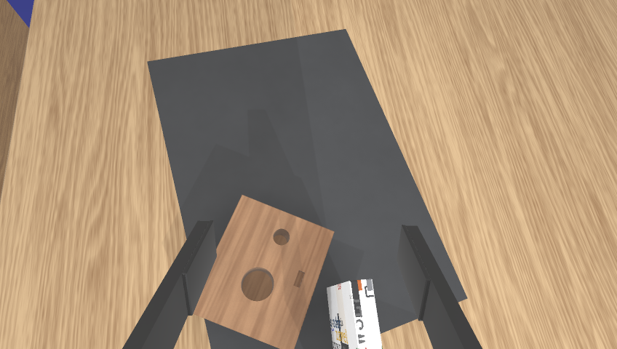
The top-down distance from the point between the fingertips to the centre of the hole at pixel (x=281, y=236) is 39 mm.
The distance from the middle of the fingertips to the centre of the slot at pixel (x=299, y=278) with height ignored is 20 mm.
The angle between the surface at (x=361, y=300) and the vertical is 90 deg.
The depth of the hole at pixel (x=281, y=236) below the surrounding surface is 31 mm.
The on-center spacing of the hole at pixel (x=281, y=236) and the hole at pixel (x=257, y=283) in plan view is 47 mm.
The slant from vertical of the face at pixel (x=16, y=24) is 0 deg.
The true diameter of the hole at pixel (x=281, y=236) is 16 mm.
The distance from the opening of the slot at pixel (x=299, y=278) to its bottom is 4 mm.
